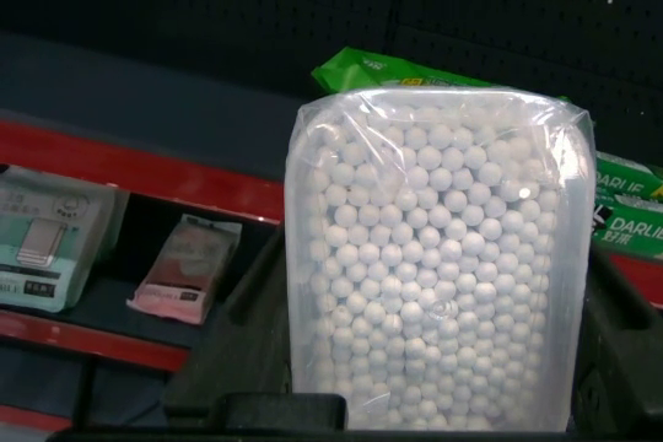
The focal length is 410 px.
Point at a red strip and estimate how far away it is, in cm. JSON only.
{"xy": [167, 178], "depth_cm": 35.9}
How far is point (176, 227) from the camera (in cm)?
75.3
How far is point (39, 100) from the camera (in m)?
0.37
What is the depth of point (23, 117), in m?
0.35
